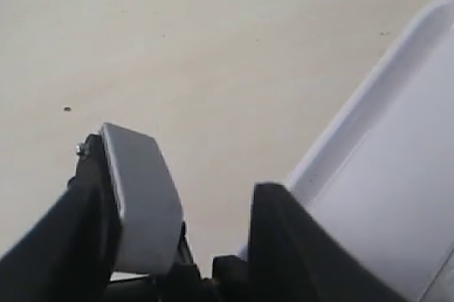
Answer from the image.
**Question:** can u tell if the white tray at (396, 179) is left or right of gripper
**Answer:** right

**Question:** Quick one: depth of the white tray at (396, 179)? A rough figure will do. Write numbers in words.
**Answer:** thirty-one centimetres

